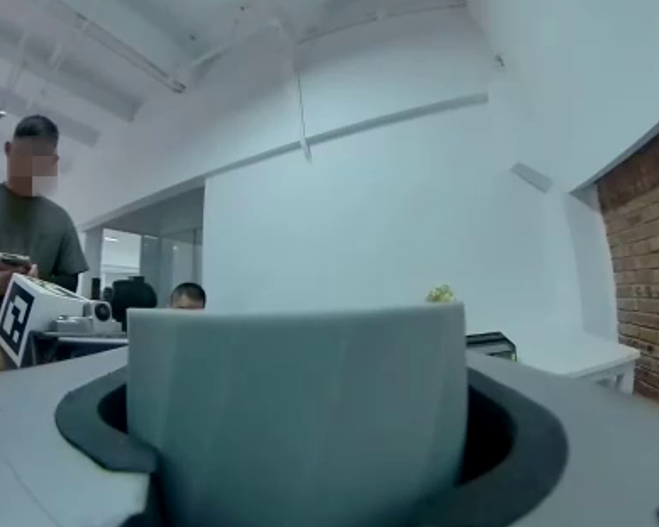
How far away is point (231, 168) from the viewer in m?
1.899

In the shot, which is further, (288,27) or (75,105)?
(75,105)

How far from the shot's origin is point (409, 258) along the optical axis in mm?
1424

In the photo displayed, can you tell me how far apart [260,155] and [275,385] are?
196.4 cm

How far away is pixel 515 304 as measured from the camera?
1223 millimetres

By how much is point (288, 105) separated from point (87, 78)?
2.926m

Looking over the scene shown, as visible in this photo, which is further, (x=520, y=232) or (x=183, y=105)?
(x=183, y=105)

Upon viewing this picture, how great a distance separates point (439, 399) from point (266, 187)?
186.7 centimetres

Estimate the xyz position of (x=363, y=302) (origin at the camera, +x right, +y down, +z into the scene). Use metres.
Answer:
(0.196, 0.227, 1.503)

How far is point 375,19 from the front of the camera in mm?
1424

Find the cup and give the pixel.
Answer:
(297, 446)

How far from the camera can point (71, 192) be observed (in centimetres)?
337.5

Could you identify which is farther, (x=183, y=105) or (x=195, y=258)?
(x=195, y=258)

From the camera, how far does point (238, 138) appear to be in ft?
6.050

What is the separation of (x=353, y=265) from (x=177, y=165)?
1.987 m

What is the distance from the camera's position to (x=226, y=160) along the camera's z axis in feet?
6.152

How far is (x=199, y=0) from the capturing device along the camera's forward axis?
1.257 m

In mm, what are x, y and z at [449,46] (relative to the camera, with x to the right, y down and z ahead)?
(867, -1407, 1266)
